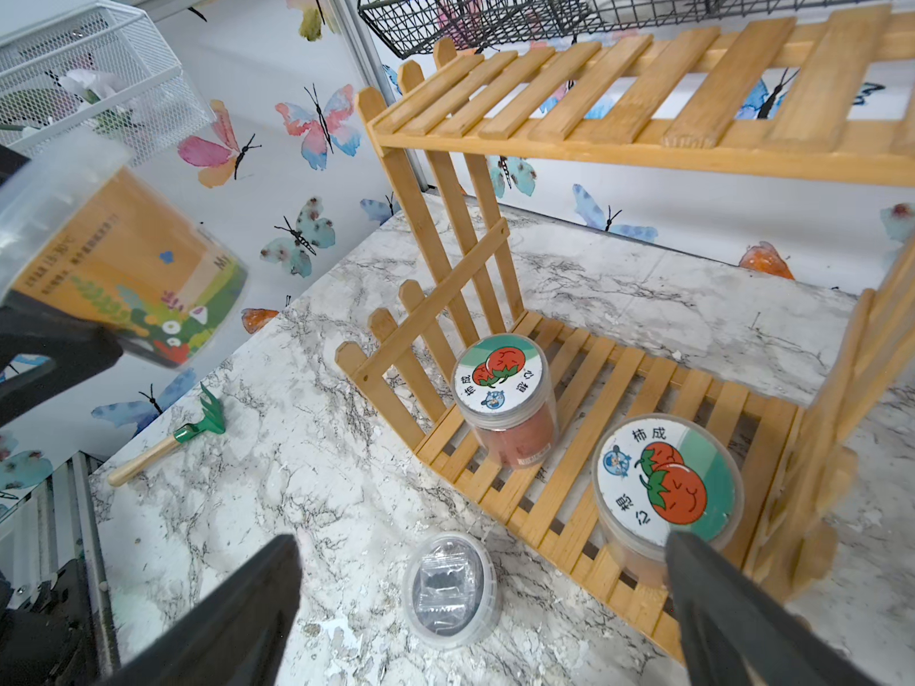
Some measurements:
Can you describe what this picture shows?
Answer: A marble-patterned surface holds a slatted wooden rack with two round tubs on it, a small clear container and a toy-sized green rake, while another tub is held up at the left in front of butterfly-patterned wallpaper.
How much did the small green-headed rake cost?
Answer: I can't tell its price from the photo.
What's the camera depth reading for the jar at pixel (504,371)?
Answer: 32.0 cm, roughly.
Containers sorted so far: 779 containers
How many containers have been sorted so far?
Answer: So far, 779 containers have been sorted.
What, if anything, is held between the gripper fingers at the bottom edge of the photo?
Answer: Nothing
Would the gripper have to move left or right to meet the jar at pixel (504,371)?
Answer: Easy: right.
